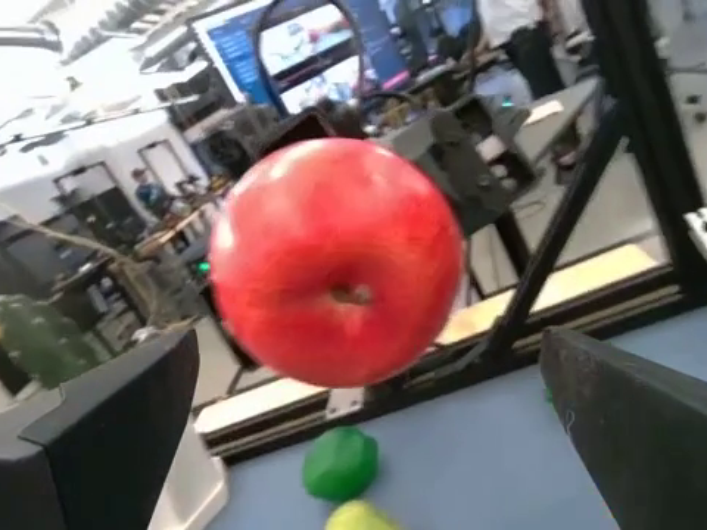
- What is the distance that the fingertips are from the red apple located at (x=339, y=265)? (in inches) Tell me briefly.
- The red apple located at (x=339, y=265) is located 1.1 inches from the end effector's fingertips.
